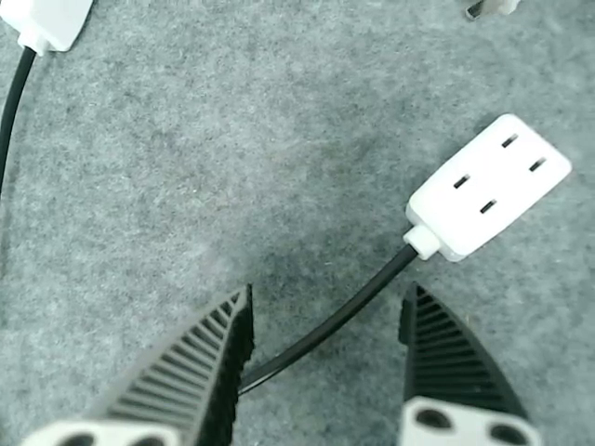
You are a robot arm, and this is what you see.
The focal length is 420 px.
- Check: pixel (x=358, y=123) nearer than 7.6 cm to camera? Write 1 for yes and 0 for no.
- 0
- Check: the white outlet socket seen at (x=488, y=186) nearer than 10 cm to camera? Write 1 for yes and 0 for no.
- 0
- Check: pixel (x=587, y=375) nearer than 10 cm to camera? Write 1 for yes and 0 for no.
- 0
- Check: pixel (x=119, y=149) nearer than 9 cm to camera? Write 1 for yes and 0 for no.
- 0
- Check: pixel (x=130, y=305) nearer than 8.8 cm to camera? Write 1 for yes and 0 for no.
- 0
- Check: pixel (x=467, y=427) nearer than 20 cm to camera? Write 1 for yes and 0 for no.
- 1
